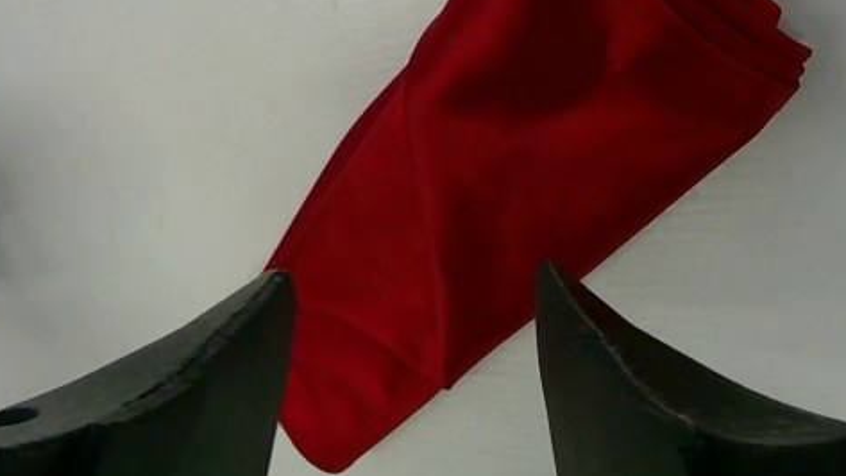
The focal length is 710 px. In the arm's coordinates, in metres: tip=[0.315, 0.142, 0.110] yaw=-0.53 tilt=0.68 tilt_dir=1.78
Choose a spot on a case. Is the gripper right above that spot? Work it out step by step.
Case: at (542, 115)
Spot straight below the gripper: (526, 182)
Error right in the picture ≈ 0.004 m
Error up in the picture ≈ 0.021 m
Picture right, in the arm's axes = (cos(yaw), sin(yaw)) = (cos(-0.53), sin(-0.53)) = (0.863, -0.506)
Picture up, in the arm's axes = (-sin(yaw), cos(yaw)) = (0.506, 0.863)
Move = error right × picture right + error up × picture up = 0.004 × (0.863, -0.506) + 0.021 × (0.506, 0.863) = (0.014, 0.016) m
Goal = tip + move = (0.315, 0.142) + (0.014, 0.016) = (0.329, 0.158) m
Length of the move = √(0.014² + 0.016²) = 0.021 m
Lined up (within 0.02 m)? 0.021 ≥ 0.02, so no
